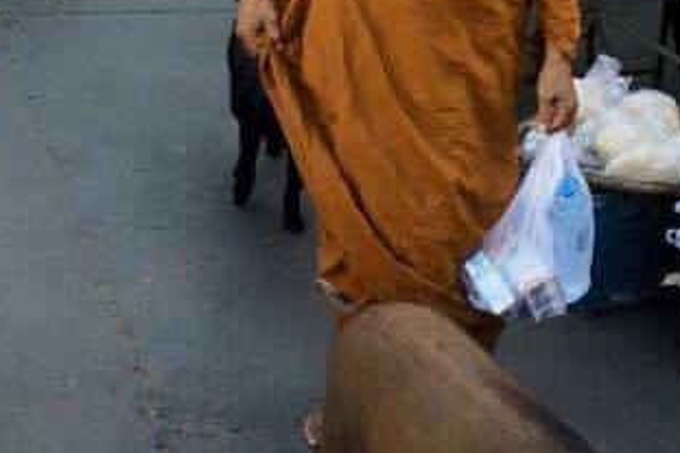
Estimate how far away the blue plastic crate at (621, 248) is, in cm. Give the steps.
Opposite edges: (623, 187), (623, 310)
Real size ≈ 34.2 cm
Apparent size = 310 - 187 = 123 px
Focal length ≈ 1530 px
Depth = focal length × real size / apparent size = 1530 × 34.2 / 123 = 425.4 cm
